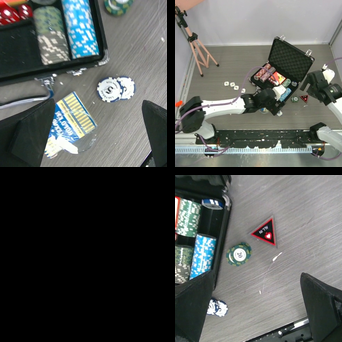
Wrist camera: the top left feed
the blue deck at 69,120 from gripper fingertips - 9.6 cm
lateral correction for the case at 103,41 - 0.8 cm to the right
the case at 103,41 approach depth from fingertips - 10.4 cm
